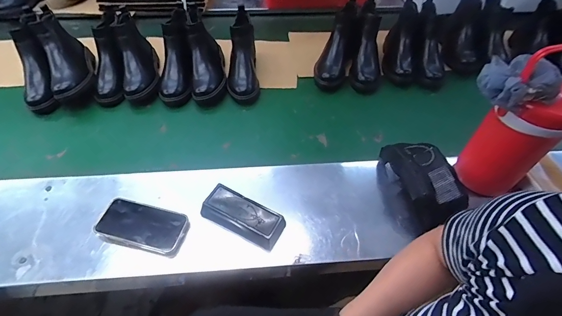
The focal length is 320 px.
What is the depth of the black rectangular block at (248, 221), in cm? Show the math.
Opposite edges: (206, 197), (279, 236)
Physical size across the line of sight ≈ 15.8 cm
Apparent size = √((279 − 206)² + (236 − 197)²) = 83 px
Depth = focal length × physical size / apparent size = 320 × 15.8 / 83 = 60.9 cm
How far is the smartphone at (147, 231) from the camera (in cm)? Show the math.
Opposite edges: (101, 216), (184, 237)
Physical size across the line of sight ≈ 16.3 cm
Apparent size = √((184 − 101)² + (237 − 216)²) = 86 px
Depth = focal length × physical size / apparent size = 320 × 16.3 / 86 = 60.7 cm
